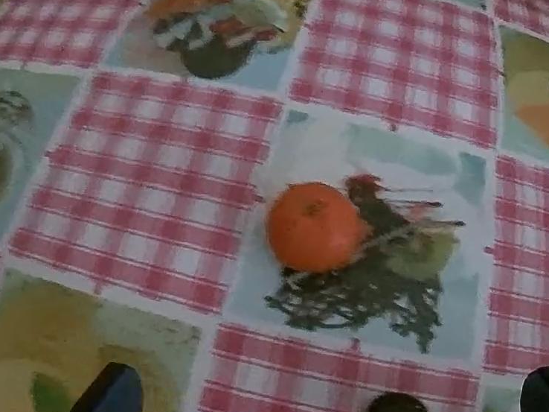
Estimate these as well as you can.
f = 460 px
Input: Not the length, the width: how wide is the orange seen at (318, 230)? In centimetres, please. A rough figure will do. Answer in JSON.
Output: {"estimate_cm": 4}
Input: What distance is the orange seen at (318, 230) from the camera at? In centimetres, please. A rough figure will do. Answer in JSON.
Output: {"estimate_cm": 19}
